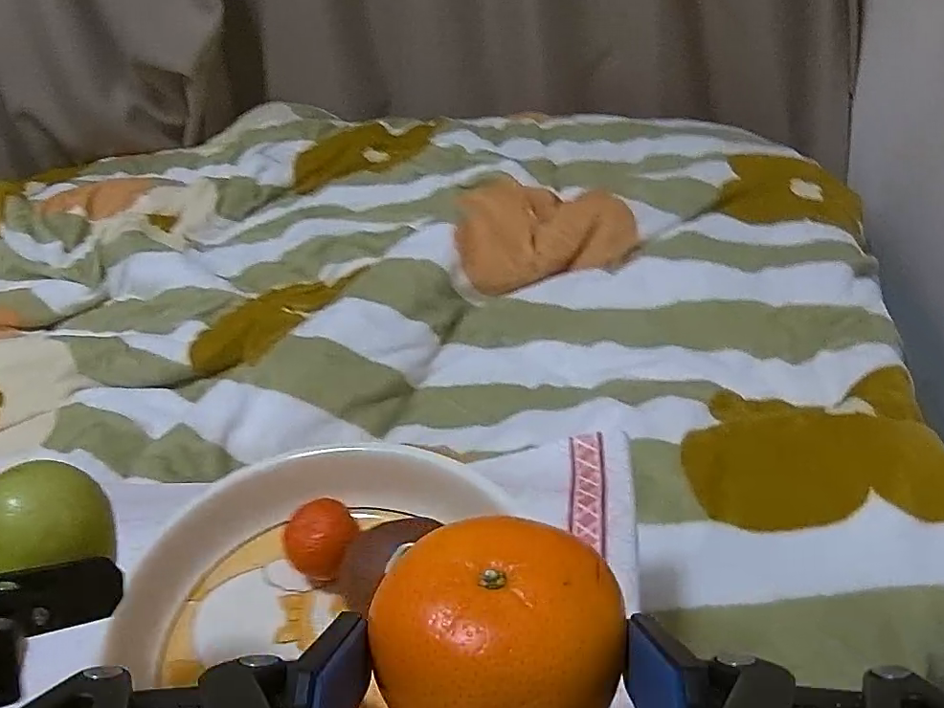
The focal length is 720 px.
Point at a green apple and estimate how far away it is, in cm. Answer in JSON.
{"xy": [42, 510], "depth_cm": 18.4}
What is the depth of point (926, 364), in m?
0.869
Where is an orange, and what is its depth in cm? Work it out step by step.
Position in the image: (500, 618)
Edges: (370, 650), (624, 633)
Size in the image = √((624 − 370)² + (650 − 633)²) = 255 px
Physical size ≈ 4.8 cm
Depth = focal length × physical size ÷ size in the image = 720 × 4.8 ÷ 255 = 13.6 cm
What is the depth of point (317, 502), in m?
0.309
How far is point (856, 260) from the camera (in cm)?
72.7
